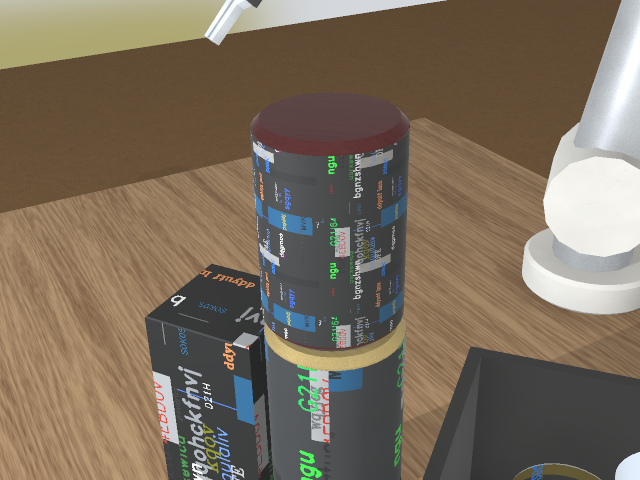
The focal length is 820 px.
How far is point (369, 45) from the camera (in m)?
4.721
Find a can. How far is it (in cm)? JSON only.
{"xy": [331, 217], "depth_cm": 36.2}
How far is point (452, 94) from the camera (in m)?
3.924
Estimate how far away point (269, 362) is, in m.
0.421
